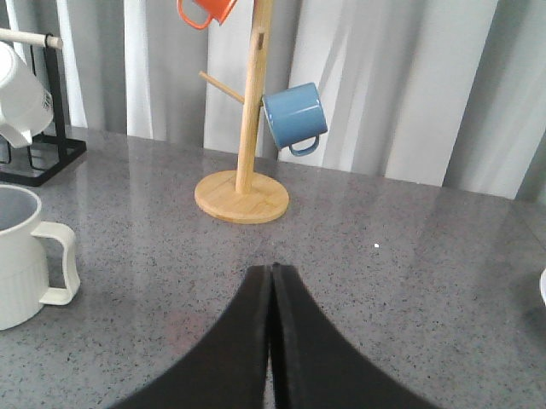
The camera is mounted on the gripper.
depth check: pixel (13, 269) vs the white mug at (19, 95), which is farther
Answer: the white mug at (19, 95)
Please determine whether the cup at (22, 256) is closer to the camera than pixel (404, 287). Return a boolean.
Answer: true
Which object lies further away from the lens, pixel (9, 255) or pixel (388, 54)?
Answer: pixel (388, 54)
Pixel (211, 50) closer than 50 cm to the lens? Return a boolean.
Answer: false
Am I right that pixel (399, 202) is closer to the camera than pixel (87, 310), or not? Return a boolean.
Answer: false
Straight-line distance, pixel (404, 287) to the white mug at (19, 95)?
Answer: ~48.7 cm
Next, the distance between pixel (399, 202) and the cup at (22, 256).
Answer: ~49.4 cm
